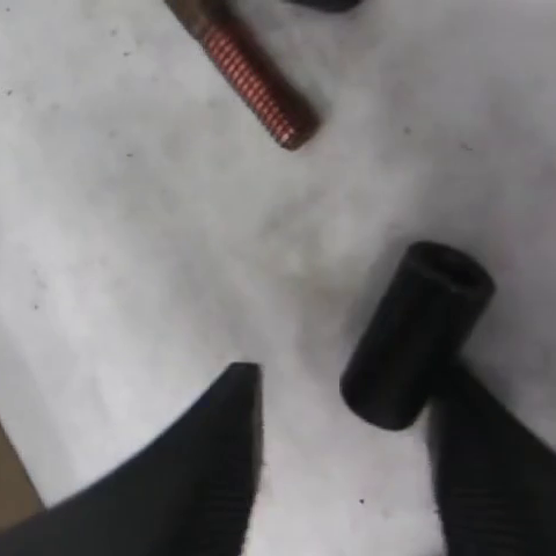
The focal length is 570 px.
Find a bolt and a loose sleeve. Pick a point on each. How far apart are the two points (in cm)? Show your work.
Bolt: at (253, 87), depth ~ 10.9 cm
Loose sleeve: at (419, 331), depth ~ 9.8 cm
Offset across the image ~ 5.4 cm
Depth offset = 10.9 - 9.8 = 1.1 cm
Straight-line distance = sqrt(offset across the image**2 + depth offset**2) = sqrt(5.4**2 + 1.1**2) = 5.5 cm
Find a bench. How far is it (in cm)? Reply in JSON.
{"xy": [548, 174], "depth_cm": 9.7}
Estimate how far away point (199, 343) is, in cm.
13.7
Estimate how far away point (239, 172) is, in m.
0.12
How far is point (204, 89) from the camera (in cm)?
11.9
